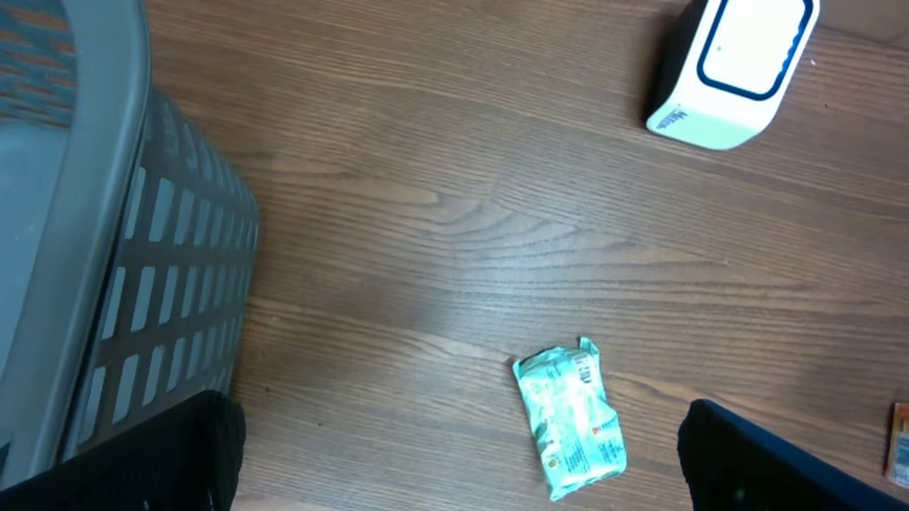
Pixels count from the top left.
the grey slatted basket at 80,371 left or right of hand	Left
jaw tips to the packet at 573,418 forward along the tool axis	21.6 cm
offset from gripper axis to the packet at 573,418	Right by 9.7 cm, then down by 21.9 cm
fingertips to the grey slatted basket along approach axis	3.6 cm
